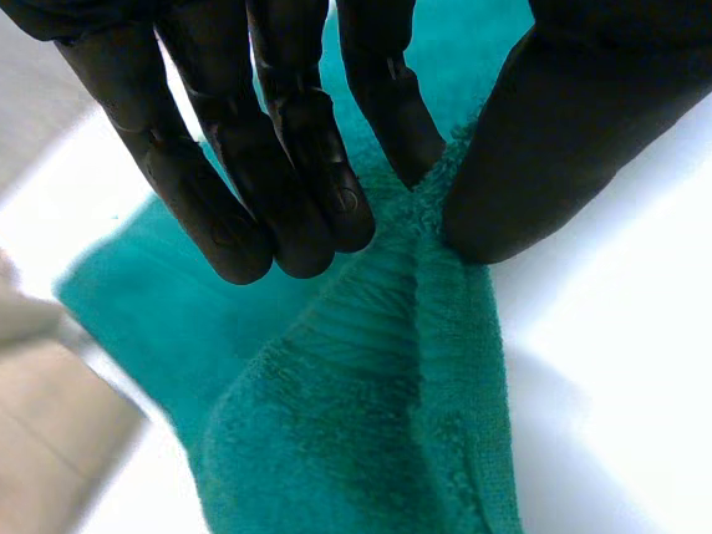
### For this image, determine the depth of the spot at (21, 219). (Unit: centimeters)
48.4

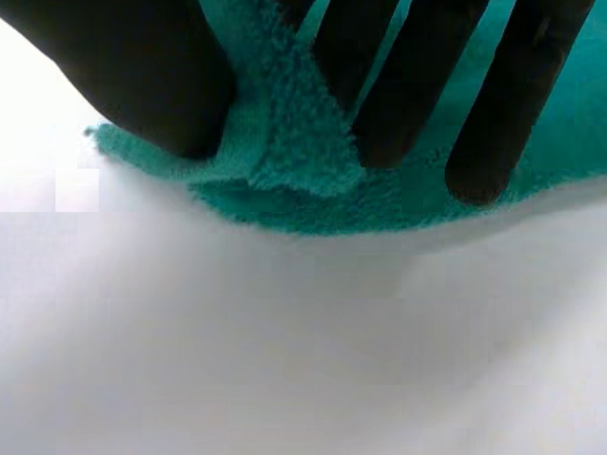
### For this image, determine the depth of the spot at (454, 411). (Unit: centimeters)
20.8

